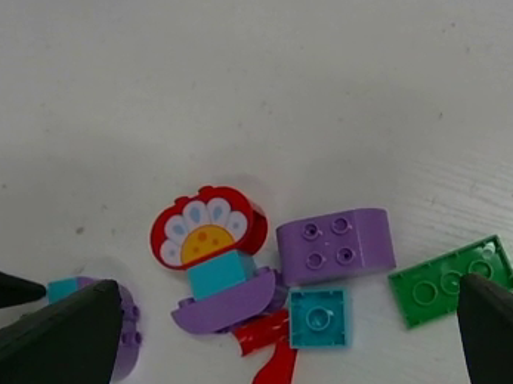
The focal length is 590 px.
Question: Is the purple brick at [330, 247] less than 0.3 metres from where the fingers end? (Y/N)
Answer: Y

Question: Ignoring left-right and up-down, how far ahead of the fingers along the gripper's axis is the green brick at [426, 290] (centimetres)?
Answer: About 9.3 centimetres, forward only.

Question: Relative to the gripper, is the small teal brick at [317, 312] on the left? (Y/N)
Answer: N

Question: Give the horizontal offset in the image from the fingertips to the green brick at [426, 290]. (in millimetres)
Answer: For the green brick at [426, 290]: 70 millimetres right.

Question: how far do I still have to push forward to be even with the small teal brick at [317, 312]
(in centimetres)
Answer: The small teal brick at [317, 312]: 8.5 centimetres.

